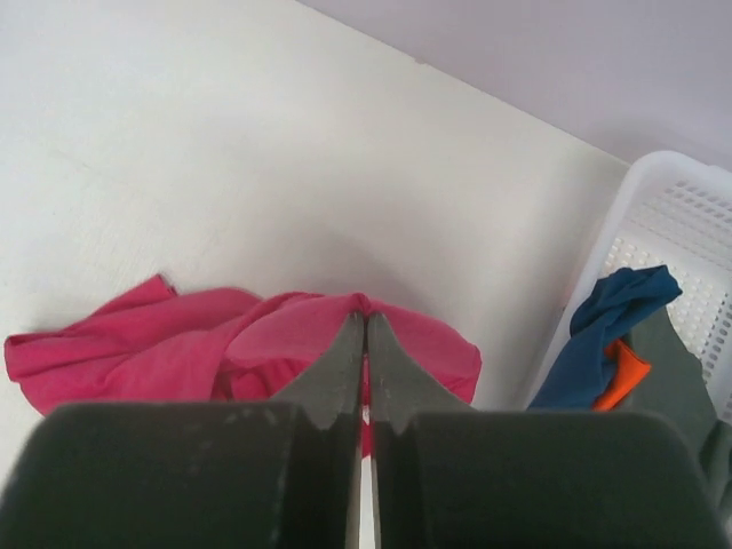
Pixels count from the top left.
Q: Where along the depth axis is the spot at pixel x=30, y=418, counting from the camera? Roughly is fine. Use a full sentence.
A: In this image, the depth of the spot at pixel x=30, y=418 is roughly 43 cm.
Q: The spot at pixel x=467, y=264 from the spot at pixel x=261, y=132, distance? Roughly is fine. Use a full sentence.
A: Between the spot at pixel x=467, y=264 and the spot at pixel x=261, y=132, the distance is 25 cm.
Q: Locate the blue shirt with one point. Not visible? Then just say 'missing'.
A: x=612, y=320
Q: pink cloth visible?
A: Yes.
